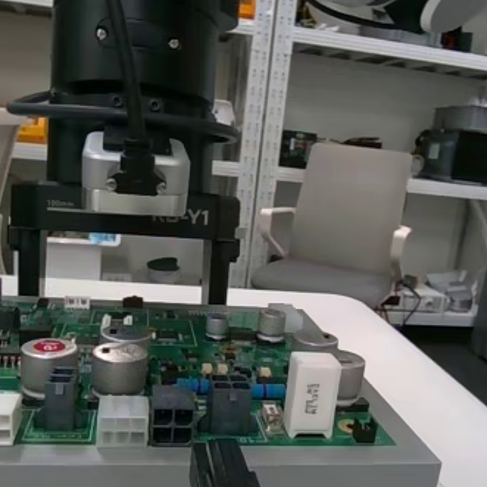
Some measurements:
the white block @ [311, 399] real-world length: 2.5 centimeters
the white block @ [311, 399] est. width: 1.5 centimeters
